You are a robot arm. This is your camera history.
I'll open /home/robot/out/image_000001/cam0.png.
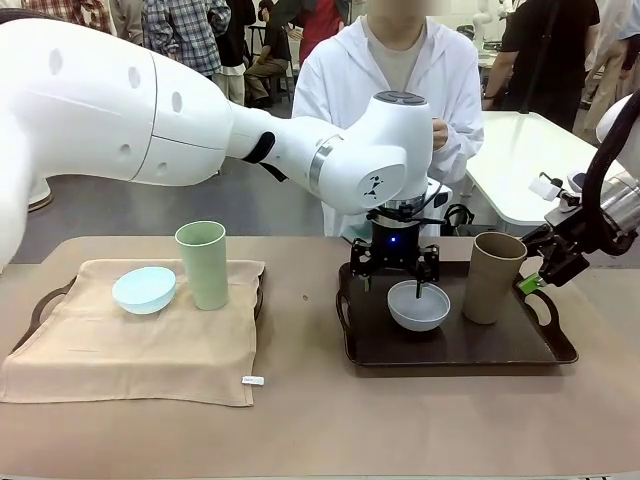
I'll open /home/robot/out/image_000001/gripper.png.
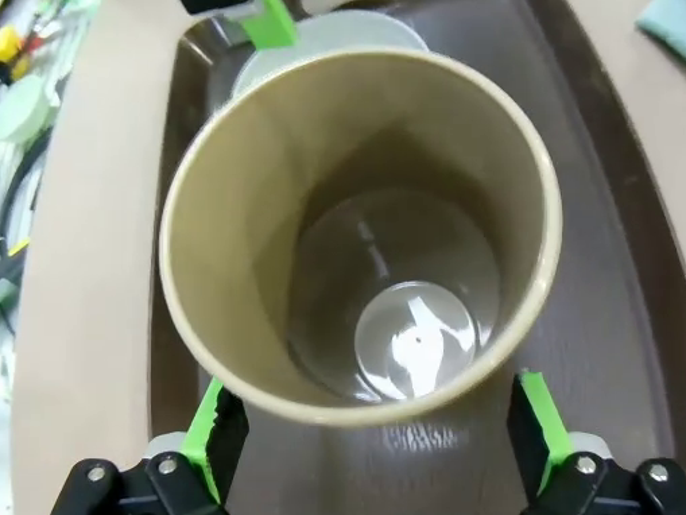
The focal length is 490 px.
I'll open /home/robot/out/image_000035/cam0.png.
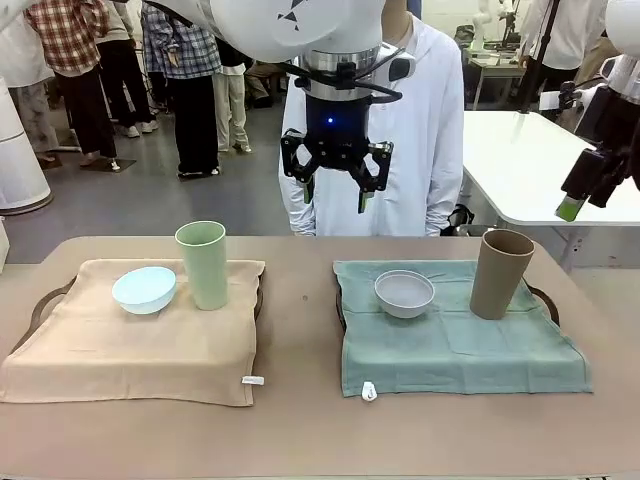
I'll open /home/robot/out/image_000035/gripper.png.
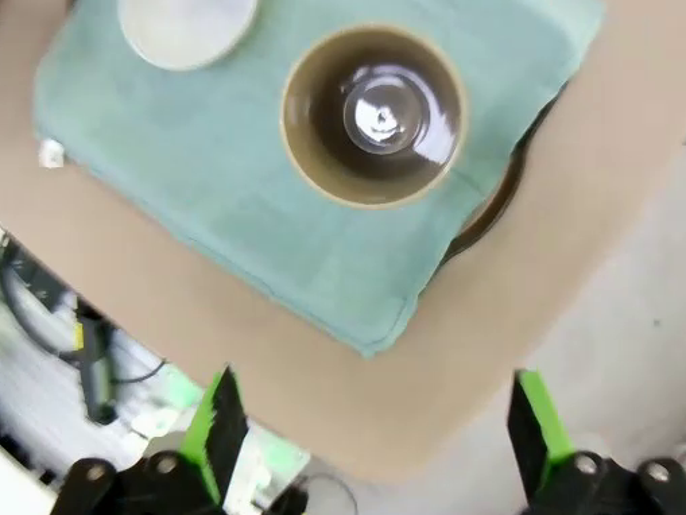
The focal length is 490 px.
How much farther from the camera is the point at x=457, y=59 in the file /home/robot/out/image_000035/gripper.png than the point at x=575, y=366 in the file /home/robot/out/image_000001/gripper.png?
12.6 centimetres
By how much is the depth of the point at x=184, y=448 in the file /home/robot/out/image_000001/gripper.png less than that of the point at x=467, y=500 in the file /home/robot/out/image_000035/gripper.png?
146.7 centimetres
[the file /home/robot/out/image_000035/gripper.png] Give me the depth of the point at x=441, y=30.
34.2 centimetres
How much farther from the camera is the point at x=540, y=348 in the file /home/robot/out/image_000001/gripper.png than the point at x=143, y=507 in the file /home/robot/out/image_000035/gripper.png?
13.9 centimetres
